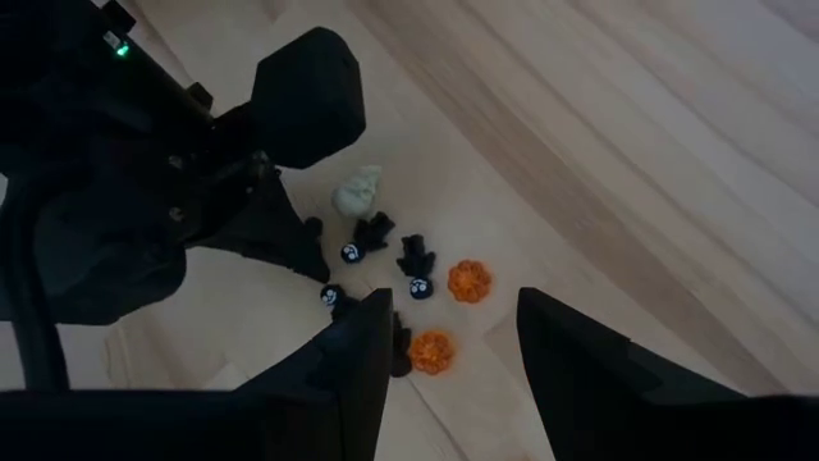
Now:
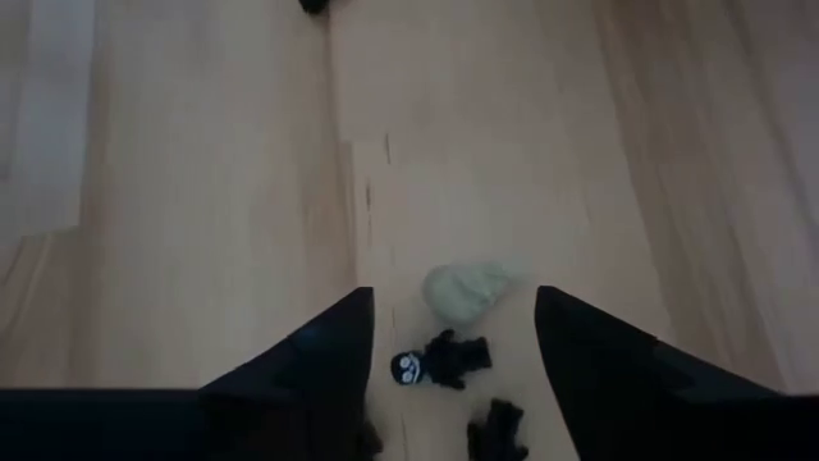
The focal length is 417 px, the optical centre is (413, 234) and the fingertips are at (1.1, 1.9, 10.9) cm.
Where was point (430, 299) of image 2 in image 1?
[339, 209]
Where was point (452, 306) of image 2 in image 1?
[353, 206]
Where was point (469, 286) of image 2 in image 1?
[355, 188]
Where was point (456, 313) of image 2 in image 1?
[357, 209]
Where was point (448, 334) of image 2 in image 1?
[361, 222]
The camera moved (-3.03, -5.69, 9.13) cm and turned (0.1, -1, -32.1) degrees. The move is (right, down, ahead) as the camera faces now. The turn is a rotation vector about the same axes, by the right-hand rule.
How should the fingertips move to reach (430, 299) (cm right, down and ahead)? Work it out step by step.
Same point in image 1: (339, 209)
Lens distortion: small
Corrected for the turn = (339, 209) rotated by (-0.1, 1, 32.1) degrees = (370, 176)
Parallax in y = 176 - 299 = -123 px
Pixels from centre = 176 - 234 = -58 px
Depth = (focal length * move down - pixels from centre * move ahead) / parallax = (417 * (-5.69) - (-58) * 9.13) / (-123) = (-2372.73 - (-529.54)) / (-123) = -1843.19 / (-123) = 15.0 cm
Right of the camera = (x - centre x) * depth / focal length = (430 - 413) * 15.0 / 417 = 0.6 cm
Down from the camera = (y - centre y) * depth / focal length = (299 - 234) * 15.0 / 417 = 2.3 cm
From the fingertips = (right, down, depth) - fingertips = (0.6, 2.3, 15.0) - (1.1, 1.9, 10.9) = (-0.5, 0.4, 4.1) cm
If I closed now, would that point be between the fingertips? no
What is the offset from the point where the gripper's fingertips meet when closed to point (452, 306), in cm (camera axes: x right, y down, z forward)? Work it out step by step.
Same point in image 1: (353, 206)
Lens distortion: small
Corrected for the turn = (353, 206) rotated by (-0.1, 1, 32.1) degrees = (384, 181)
Parallax in y = 181 - 306 = -125 px
Pixels from centre = 181 - 234 = -53 px
Depth = (focal length * move down - pixels from centre * move ahead) / parallax = (417 * (-5.69) - (-53) * 9.13) / (-125) = (-2372.73 - (-483.89)) / (-125) = -1888.84 / (-125) = 15.1 cm
Right of the camera = (x - centre x) * depth / focal length = (452 - 413) * 15.1 / 417 = 1.4 cm
Down from the camera = (y - centre y) * depth / focal length = (306 - 234) * 15.1 / 417 = 2.6 cm
From the fingertips = (right, down, depth) - fingertips = (1.4, 2.6, 15.1) - (1.1, 1.9, 10.9) = (0.3, 0.7, 4.2) cm
If I closed now, would that point be between the fingertips? no
